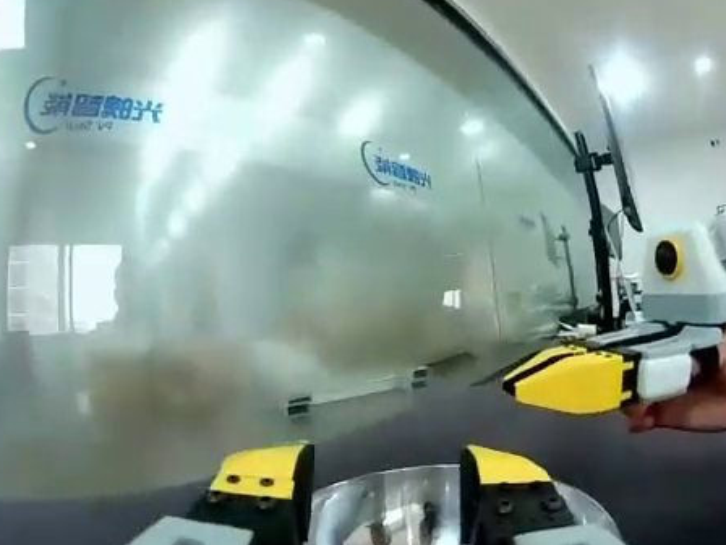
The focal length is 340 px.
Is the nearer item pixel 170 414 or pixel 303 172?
pixel 170 414

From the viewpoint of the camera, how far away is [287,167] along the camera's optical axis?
1.895ft

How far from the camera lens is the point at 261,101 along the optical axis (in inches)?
21.46

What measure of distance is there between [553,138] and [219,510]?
2.652 m

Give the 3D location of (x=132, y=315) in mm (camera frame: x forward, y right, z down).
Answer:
(373, -304, 48)

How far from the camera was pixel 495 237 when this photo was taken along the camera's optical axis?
1.143 m

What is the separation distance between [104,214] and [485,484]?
0.488 metres

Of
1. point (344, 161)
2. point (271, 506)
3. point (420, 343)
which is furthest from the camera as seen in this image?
point (420, 343)

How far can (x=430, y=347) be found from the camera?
2.700 feet

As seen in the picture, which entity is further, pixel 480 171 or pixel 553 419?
pixel 480 171

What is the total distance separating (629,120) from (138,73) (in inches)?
157.76

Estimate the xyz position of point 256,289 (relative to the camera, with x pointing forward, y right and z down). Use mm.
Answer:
(516, -165, 24)

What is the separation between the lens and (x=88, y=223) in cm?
33.7

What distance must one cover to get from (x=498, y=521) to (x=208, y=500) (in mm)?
71

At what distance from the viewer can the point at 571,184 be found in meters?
2.234

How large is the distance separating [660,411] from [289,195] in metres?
0.581

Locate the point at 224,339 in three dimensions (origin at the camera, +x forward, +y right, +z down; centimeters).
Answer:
(46.7, -20.4, 9.5)

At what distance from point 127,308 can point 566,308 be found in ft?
7.240

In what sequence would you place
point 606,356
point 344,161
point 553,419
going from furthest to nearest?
point 344,161 > point 553,419 > point 606,356

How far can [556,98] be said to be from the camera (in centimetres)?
188.6

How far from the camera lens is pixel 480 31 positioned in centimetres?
132.0

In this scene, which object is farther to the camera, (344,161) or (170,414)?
(344,161)

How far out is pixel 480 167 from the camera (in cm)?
111.9
